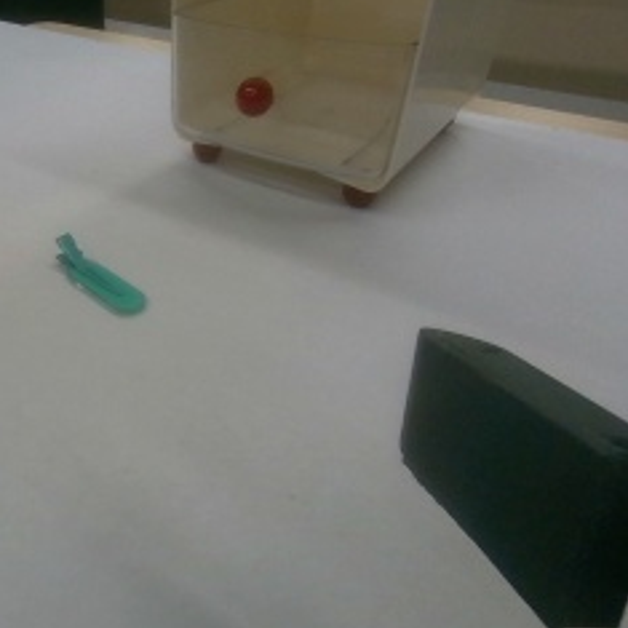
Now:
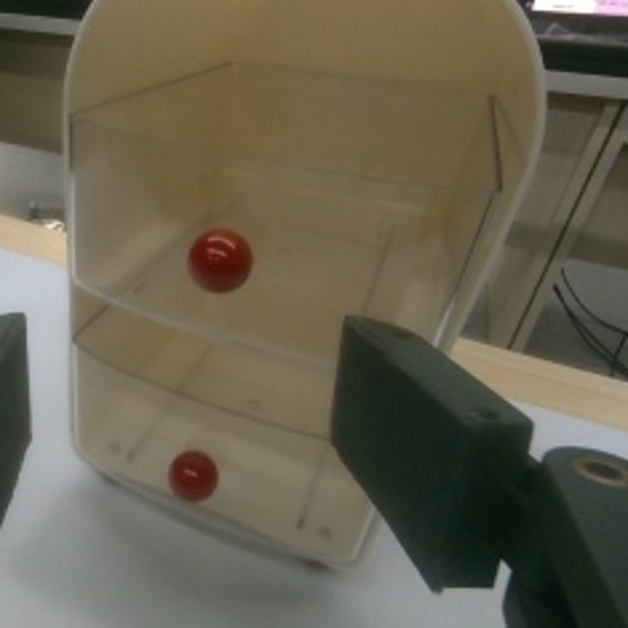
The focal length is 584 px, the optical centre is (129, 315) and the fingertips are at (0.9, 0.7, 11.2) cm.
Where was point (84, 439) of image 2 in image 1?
[182, 115]
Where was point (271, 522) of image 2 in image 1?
[322, 161]
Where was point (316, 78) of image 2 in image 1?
out of view
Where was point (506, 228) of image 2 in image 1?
out of view
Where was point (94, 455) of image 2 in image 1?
[189, 126]
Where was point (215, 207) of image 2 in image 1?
out of view
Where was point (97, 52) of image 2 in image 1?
out of view
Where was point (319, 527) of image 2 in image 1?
[361, 168]
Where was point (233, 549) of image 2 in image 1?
[293, 197]
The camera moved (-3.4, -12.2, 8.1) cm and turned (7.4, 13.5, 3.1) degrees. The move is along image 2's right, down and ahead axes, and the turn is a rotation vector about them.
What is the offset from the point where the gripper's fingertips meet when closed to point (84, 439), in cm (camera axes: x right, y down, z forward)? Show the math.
Match in image 1: (182, 115)
Lens distortion: small
With the camera's turn undone = (182, 115) rotated by (-7.4, -13.5, -3.1) degrees = (35, 196)
Shift in y = 196 − 439 = -243 px
Pixels from centre = 196 − 315 = -119 px
Depth = (focal length × move down − pixels from centre × move ahead) ÷ shift = (584 × (-12.2) − (-119) × 8.1) ÷ (-243) = (-7124.8 − (-963.9)) ÷ (-243) = -6160.9 ÷ (-243) = 25.4 cm
Right of the camera = (x − centre x) × depth ÷ focal length = (84 − 129) × 25.4 ÷ 584 = -2.0 cm
Down from the camera = (y − centre y) × depth ÷ focal length = (439 − 315) × 25.4 ÷ 584 = 5.4 cm
Offset = (right, down, depth) − fingertips = (-2.0, 5.4, 25.4) − (0.9, 0.7, 11.2) = (-2.9, 4.7, 14.2) cm
Would the fingertips close on that exact spot? no
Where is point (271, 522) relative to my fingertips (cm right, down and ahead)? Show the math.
Match in image 1: (322, 161)
Lens distortion: small
With the camera's turn undone = (322, 161) rotated by (-7.4, -13.5, -3.1) degrees = (169, 239)
Shift in y = 239 − 522 = -283 px
Pixels from centre = 239 − 315 = -76 px
Depth = (focal length × move down − pixels from centre × move ahead) ÷ shift = (584 × (-12.2) − (-76) × 8.1) ÷ (-283) = (-7124.8 − (-615.6)) ÷ (-283) = -6509.2 ÷ (-283) = 23.0 cm
Right of the camera = (x − centre x) × depth ÷ focal length = (271 − 129) × 23.0 ÷ 584 = 5.6 cm
Down from the camera = (y − centre y) × depth ÷ focal length = (522 − 315) × 23.0 ÷ 584 = 8.2 cm
Offset = (right, down, depth) − fingertips = (5.6, 8.2, 23.0) − (0.9, 0.7, 11.2) = (4.7, 7.5, 11.8) cm
Would the fingertips close on that exact spot? no
